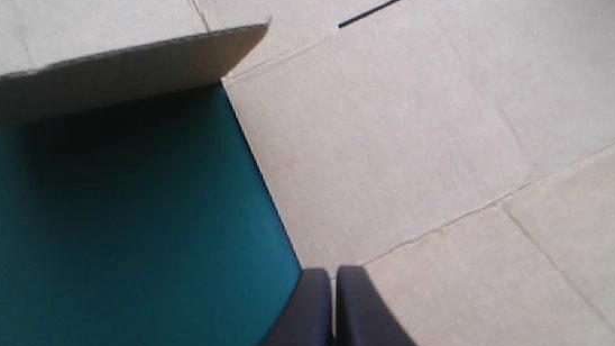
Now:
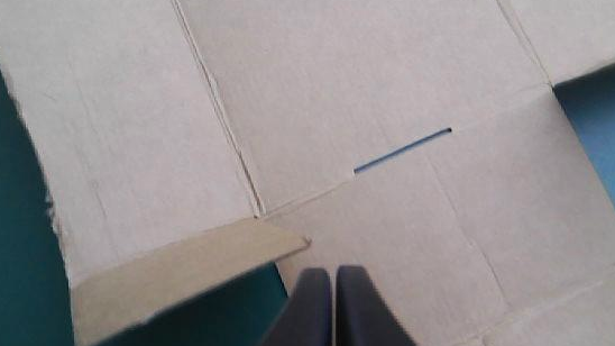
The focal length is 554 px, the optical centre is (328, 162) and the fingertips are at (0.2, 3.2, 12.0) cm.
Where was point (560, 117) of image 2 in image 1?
out of view
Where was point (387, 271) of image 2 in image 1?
[381, 133]
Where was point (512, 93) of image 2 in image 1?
out of view
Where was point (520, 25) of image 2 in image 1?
out of view
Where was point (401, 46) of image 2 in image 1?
out of view
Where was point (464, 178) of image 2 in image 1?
[472, 24]
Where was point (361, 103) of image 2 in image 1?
out of view
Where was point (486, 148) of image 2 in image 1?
out of view
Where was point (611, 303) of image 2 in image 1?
out of view
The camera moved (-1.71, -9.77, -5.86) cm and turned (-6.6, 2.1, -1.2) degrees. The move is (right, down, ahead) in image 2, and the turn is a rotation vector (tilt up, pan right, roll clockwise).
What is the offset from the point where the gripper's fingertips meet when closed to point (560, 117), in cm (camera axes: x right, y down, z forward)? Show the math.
Same point in image 1: out of view, so can't triangulate
Estimated depth: about 30.7 cm
Right of the camera: about 12.7 cm
Down from the camera: about -2.5 cm
From the fingertips = (right, down, depth) - fingertips = (12.7, -2.5, 30.7) - (0.2, 3.2, 12.0) = (12.5, -5.7, 18.7) cm
Between the fingers? no
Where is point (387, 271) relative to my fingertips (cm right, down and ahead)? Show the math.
Same point in image 1: (381, 133)
Lens distortion: small
Without the rotation = (381, 133) rotated by (6.6, -2.1, 1.2) degrees = (362, 69)
Parallax in y = 69 - 271 = -202 px
Pixels from centre = 69 - 162 = -93 px
Depth = (focal length * move down - pixels from centre * move ahead) / parallax = (554 * (-9.77) - (-93) * (-5.86)) / (-202) = (-5412.58 - 544.98) / (-202) = -5957.56 / (-202) = 29.5 cm
Right of the camera = (x - centre x) * depth / focal length = (387 - 328) * 29.5 / 554 = 3.1 cm
Down from the camera = (y - centre y) * depth / focal length = (271 - 162) * 29.5 / 554 = 5.8 cm
From the fingertips = (right, down, depth) - fingertips = (3.1, 5.8, 29.5) - (0.2, 3.2, 12.0) = (2.9, 2.6, 17.5) cm
Between the fingers? no
